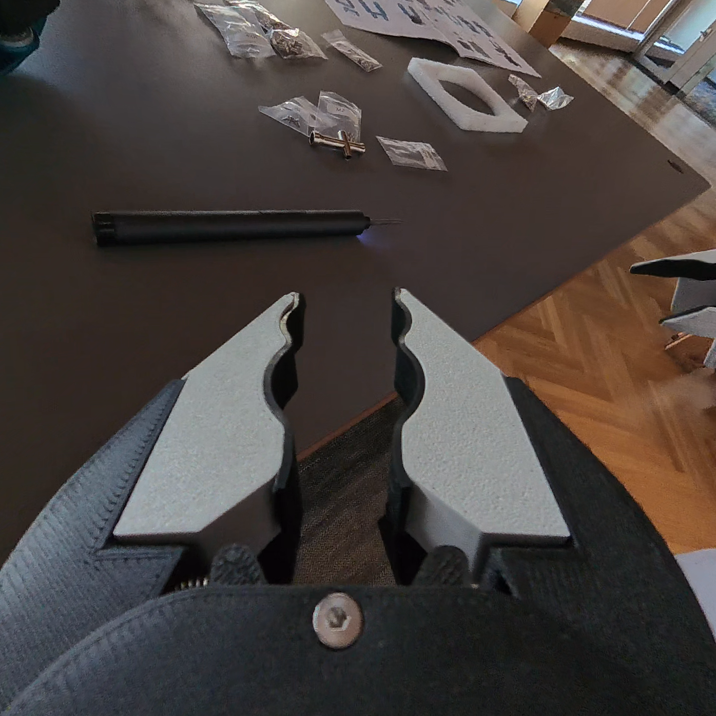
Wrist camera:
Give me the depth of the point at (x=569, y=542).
About 6.5 cm
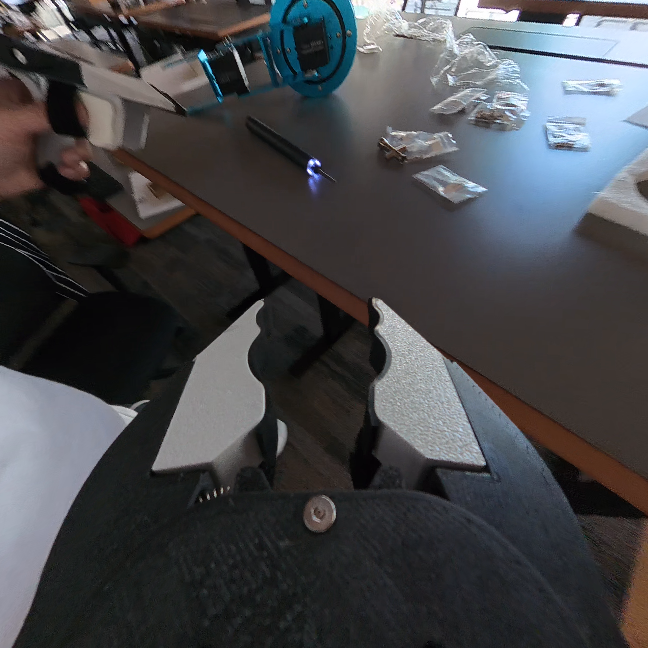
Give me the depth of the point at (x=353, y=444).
About 110.1 cm
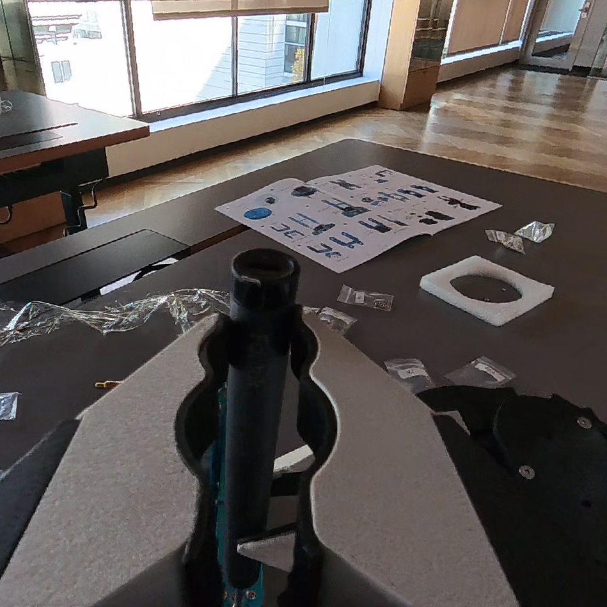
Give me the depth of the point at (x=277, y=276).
About 12.1 cm
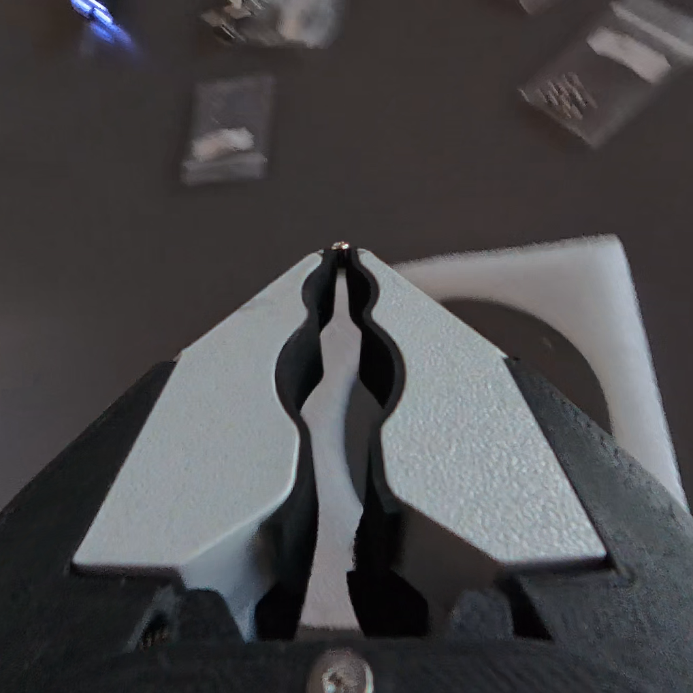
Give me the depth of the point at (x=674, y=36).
About 20.8 cm
